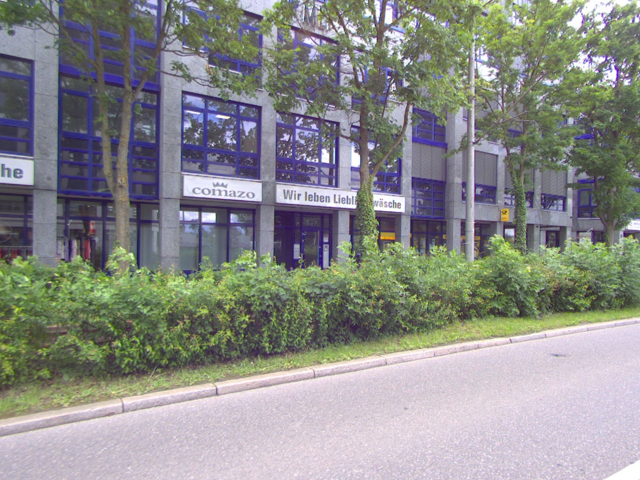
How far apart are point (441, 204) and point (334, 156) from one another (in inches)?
302

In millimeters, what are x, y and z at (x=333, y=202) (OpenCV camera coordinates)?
(558, -1538, 17882)

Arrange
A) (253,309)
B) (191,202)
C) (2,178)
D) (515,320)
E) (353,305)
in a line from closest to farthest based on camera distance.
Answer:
(253,309) → (353,305) → (515,320) → (2,178) → (191,202)

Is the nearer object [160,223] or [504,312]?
[504,312]

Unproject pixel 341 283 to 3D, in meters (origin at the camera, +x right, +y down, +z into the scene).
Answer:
(0.31, 0.63, 6.17)

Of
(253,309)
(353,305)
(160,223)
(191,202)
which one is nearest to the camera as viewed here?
(253,309)

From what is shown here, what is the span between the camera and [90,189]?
13.4m

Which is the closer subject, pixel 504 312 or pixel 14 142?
pixel 504 312

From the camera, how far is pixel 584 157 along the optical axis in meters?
20.1

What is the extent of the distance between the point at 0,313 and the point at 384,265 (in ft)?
18.1

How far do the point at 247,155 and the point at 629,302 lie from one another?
12965mm

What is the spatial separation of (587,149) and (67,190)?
74.6 feet

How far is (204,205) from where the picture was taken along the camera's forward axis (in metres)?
18.0

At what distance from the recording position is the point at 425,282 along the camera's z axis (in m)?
7.29

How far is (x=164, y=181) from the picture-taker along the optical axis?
14160 millimetres

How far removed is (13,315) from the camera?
397 centimetres

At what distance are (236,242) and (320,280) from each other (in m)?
13.0

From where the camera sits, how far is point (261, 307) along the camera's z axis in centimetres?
526

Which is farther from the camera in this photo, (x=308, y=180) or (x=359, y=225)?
(x=308, y=180)

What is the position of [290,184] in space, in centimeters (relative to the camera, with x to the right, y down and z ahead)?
(-120, -213, 1669)

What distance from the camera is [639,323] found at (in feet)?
30.1

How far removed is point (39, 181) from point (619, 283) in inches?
646

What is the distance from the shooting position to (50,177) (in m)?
12.3
